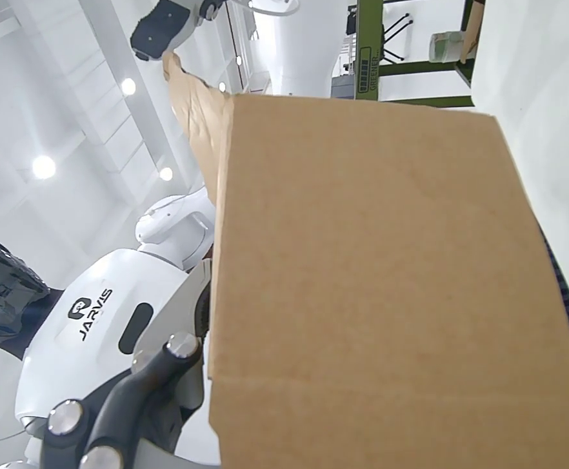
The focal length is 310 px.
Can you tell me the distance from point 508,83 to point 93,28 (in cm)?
547.1

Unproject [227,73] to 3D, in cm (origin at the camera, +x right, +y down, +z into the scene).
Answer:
(-122.5, -344.9, 667.2)

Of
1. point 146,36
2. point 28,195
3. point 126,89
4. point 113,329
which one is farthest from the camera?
point 126,89

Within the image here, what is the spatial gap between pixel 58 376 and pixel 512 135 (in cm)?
61.3

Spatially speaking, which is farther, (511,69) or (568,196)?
(511,69)

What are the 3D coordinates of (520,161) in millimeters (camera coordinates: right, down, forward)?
(273, -84, 390)

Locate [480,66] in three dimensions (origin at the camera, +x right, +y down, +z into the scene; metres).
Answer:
(0.287, -0.245, 0.491)

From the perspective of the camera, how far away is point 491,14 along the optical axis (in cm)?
44.3

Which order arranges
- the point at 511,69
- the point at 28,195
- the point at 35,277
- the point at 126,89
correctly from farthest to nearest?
the point at 126,89
the point at 28,195
the point at 35,277
the point at 511,69

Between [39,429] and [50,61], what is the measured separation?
494.6cm

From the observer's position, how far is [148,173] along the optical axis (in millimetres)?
4857

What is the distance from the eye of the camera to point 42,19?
11.295 ft

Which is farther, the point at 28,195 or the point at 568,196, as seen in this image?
the point at 28,195

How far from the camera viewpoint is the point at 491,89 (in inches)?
18.12

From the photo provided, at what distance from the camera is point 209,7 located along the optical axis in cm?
17.8

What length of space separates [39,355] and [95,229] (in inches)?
181.52

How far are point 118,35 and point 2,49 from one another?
4.922 ft

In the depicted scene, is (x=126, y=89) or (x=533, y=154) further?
(x=126, y=89)

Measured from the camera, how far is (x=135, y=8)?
14.241 ft

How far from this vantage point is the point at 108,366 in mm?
314

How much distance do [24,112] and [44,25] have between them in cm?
113.1

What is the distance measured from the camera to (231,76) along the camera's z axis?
267.18 inches

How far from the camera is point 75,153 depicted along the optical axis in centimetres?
398.4
